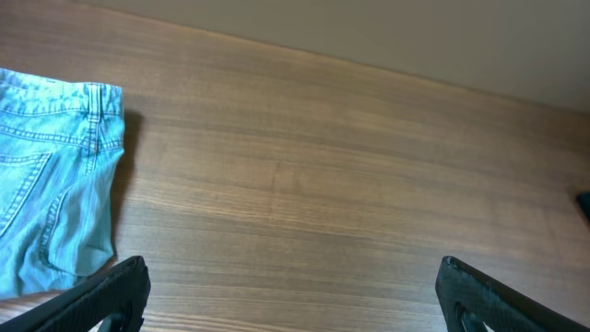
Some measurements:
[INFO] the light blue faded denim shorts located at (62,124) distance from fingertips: 0.400 m
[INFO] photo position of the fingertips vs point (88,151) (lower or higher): lower
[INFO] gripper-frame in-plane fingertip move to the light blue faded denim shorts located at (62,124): 0.286 m left, 0.041 m down
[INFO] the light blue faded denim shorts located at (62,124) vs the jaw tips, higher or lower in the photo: higher
